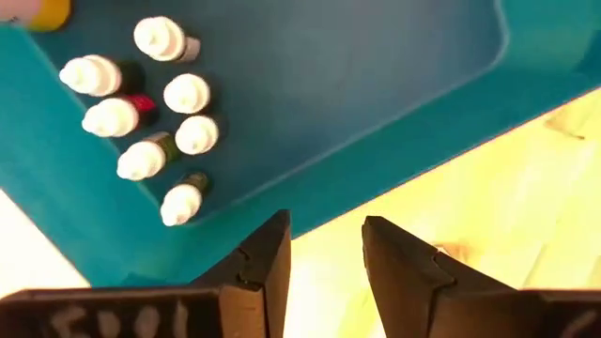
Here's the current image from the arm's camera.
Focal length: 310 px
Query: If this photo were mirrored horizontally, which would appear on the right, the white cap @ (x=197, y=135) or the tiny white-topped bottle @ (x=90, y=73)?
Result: the tiny white-topped bottle
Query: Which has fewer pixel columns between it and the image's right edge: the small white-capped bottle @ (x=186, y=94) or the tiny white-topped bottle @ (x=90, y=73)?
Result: the small white-capped bottle
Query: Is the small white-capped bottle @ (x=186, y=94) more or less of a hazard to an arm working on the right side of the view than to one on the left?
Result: less
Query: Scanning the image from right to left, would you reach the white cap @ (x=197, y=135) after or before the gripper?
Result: after
